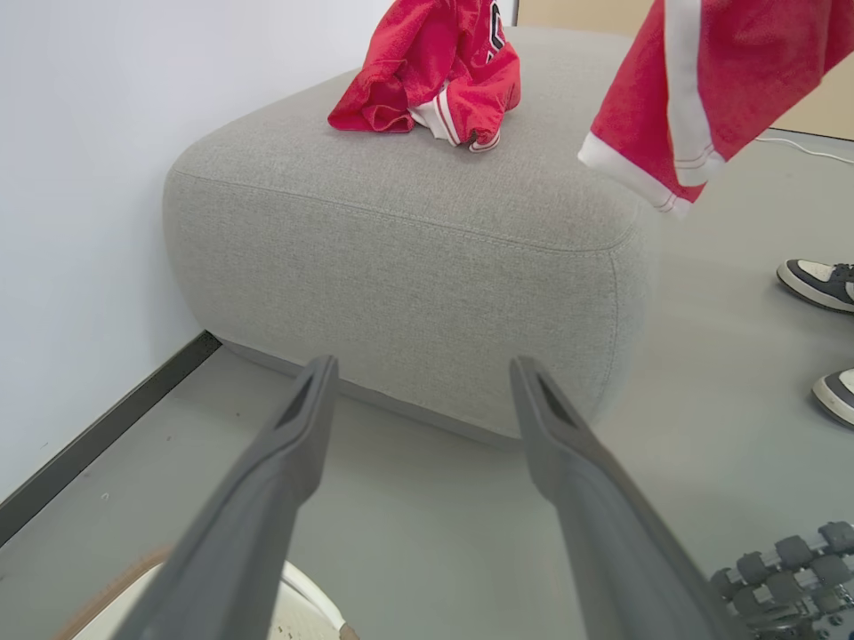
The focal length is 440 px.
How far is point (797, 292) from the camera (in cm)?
82.1
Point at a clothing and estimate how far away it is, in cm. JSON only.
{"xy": [439, 76], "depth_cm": 42.7}
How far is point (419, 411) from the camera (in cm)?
53.5
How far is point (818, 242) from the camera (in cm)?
97.5
